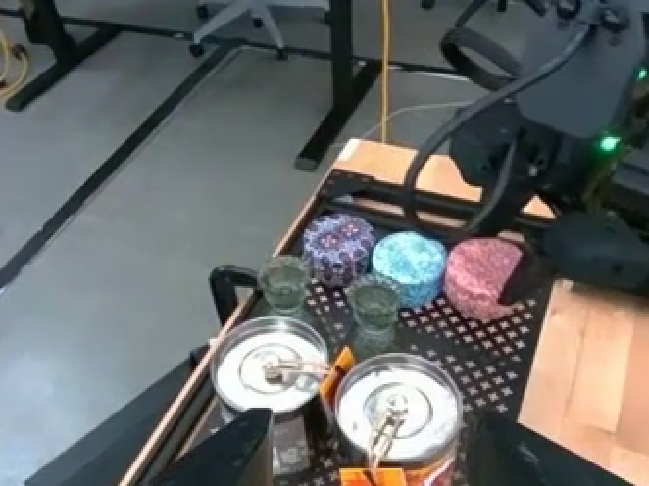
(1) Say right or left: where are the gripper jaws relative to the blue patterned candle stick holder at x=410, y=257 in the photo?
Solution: left
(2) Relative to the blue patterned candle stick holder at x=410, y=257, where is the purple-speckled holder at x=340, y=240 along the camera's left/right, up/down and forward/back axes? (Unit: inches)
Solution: left: 2.3 inches, up: 0.7 inches, forward: 0.7 inches
